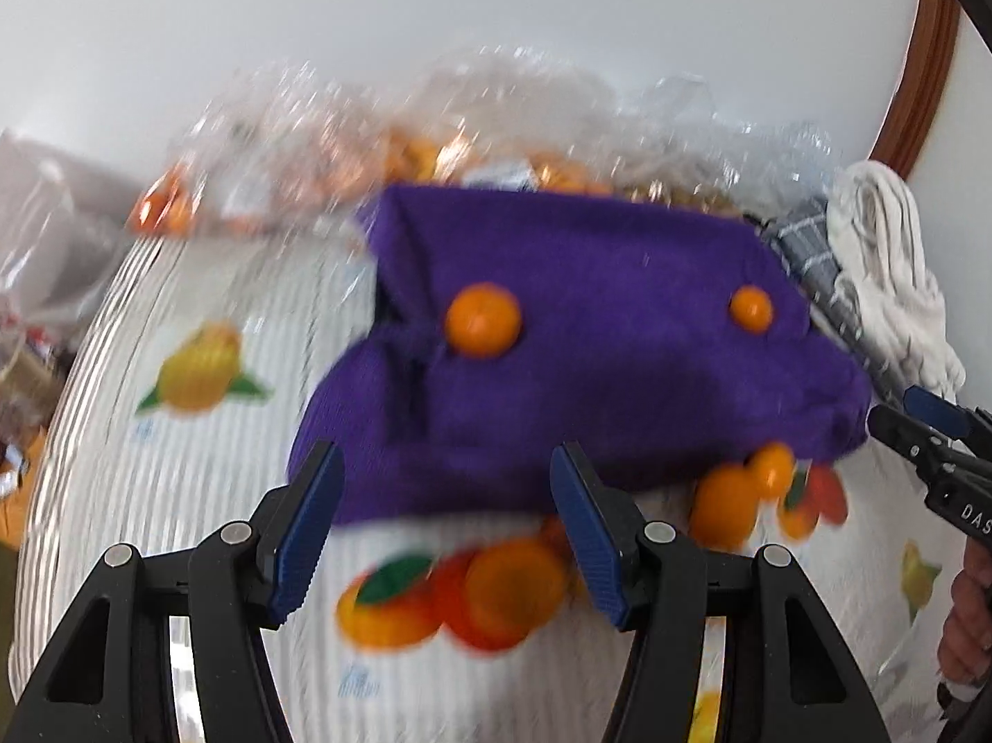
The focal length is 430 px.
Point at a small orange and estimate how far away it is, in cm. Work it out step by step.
Position in the image: (483, 324)
Edges: (471, 357), (495, 285)
Span in the image = √((495 − 471)² + (357 − 285)²) = 76 px
Physical span ≈ 4.2 cm
Distance from the camera = focal length × physical span ÷ span in the image = 430 × 4.2 ÷ 76 = 23.8 cm
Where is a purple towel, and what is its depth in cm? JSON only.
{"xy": [629, 361], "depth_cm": 24.5}
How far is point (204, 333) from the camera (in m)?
0.237
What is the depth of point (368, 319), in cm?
25.4
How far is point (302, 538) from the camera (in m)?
0.078
